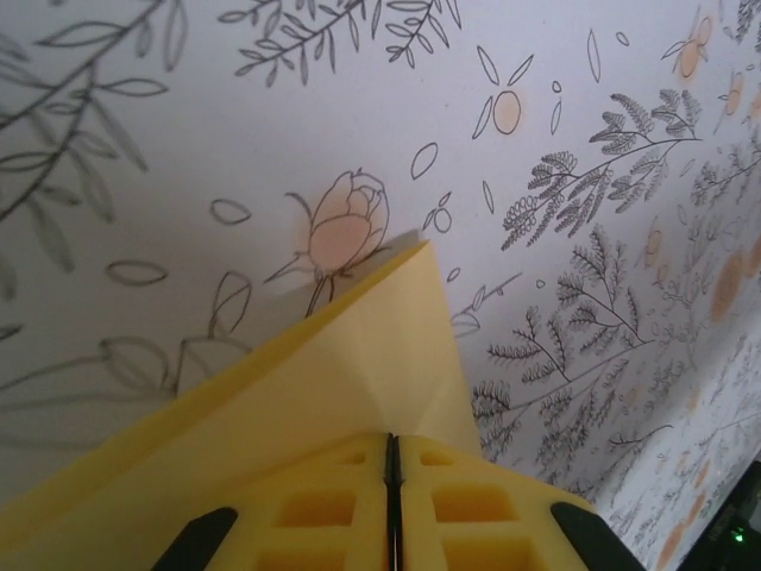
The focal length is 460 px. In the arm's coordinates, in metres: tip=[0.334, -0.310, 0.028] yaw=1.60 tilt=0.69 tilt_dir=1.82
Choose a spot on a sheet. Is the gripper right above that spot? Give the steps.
Sheet: pixel (345, 357)
Where the gripper would land: (363, 432)
Offset right in the picture ≈ -0.005 m
Offset up in the picture ≈ 0.021 m
Picture right, in the arm's axes = (cos(yaw), sin(yaw)) = (cos(1.60), sin(1.60)) = (-0.029, 1.000)
Picture up, in the arm's axes = (-sin(yaw), cos(yaw)) = (-1.000, -0.029)
Move = offset right × picture right + offset up × picture up = -0.005 × (-0.029, 1.000) + 0.021 × (-1.000, -0.029) = (-0.021, -0.006) m
Goal = tip + move = (0.334, -0.310) + (-0.021, -0.006) = (0.313, -0.316) m
Distance to move = √((-0.021)² + (-0.006)²) = 0.022 m
Lined up (within 0.02 m)? 0.022 ≥ 0.02, so no
